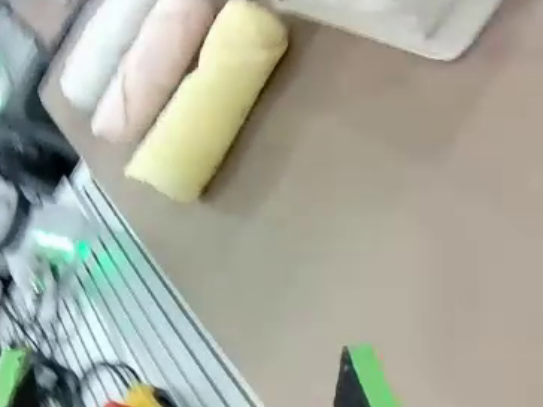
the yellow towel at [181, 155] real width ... 8 centimetres
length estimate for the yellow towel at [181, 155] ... 21 centimetres
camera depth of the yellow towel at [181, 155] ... 54 centimetres
